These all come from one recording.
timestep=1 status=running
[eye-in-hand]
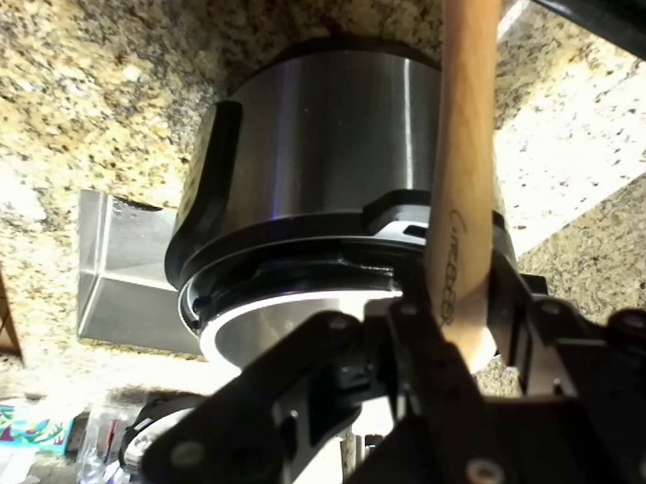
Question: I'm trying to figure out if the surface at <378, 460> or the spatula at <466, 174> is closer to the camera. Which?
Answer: The surface at <378, 460>.

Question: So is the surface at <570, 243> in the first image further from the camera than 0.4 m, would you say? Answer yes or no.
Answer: Yes.

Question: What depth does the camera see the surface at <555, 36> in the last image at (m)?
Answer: Roughly 0.355 m.

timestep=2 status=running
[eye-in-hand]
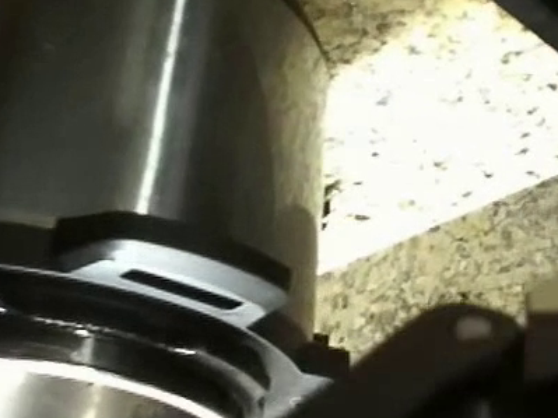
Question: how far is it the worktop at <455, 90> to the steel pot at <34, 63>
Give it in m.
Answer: Roughly 0.256 m.

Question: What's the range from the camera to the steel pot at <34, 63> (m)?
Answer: Roughly 0.369 m.

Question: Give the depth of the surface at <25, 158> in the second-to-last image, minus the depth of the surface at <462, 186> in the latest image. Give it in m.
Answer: -0.136 m.

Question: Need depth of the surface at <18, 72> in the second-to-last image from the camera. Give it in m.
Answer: Roughly 0.421 m.

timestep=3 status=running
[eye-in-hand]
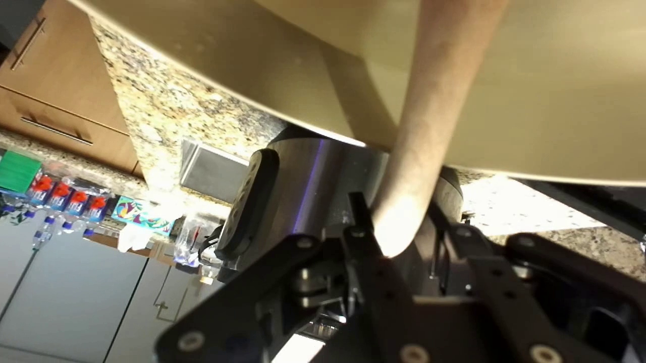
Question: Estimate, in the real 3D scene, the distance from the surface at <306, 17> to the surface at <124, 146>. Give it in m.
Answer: Roughly 1.266 m.

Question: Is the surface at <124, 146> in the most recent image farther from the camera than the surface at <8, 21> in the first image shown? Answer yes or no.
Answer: Yes.

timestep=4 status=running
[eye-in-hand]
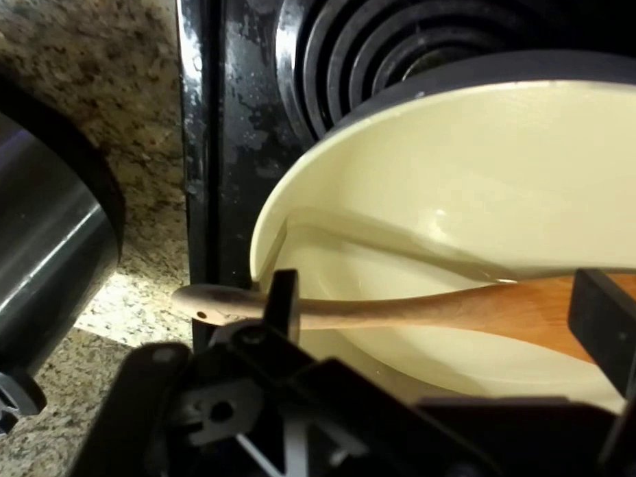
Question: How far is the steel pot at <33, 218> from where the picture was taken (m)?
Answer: Roughly 0.367 m.

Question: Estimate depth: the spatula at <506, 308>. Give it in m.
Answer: Roughly 0.279 m.

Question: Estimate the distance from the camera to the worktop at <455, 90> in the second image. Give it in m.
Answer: Roughly 0.557 m.

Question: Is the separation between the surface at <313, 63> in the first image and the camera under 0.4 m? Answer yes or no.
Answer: Yes.

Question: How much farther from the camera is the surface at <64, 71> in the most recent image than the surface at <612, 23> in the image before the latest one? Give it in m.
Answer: 0.262 m.

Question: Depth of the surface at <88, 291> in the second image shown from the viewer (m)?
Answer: Roughly 0.350 m.

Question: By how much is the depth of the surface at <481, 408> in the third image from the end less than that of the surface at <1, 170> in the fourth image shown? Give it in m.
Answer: 0.244 m.

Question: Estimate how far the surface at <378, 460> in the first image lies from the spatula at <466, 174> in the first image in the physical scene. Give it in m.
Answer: Roughly 0.099 m.

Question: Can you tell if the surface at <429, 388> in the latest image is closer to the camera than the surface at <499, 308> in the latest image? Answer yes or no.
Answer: No.

